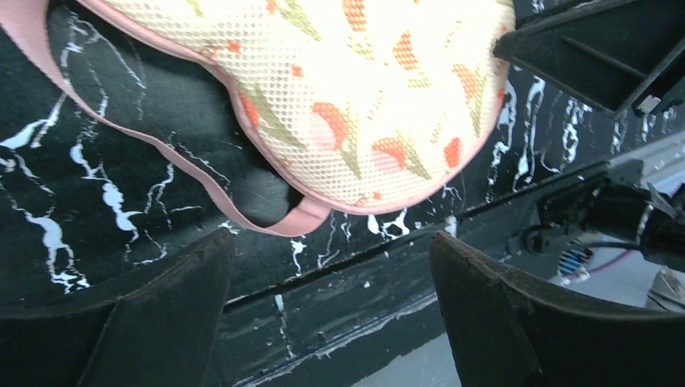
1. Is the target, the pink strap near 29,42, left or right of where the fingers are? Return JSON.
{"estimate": "left"}
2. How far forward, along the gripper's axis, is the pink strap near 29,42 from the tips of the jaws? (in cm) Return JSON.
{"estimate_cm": 7.0}
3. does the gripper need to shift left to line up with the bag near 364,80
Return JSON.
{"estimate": false}
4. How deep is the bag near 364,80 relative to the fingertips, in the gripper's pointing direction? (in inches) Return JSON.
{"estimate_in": 3.4}
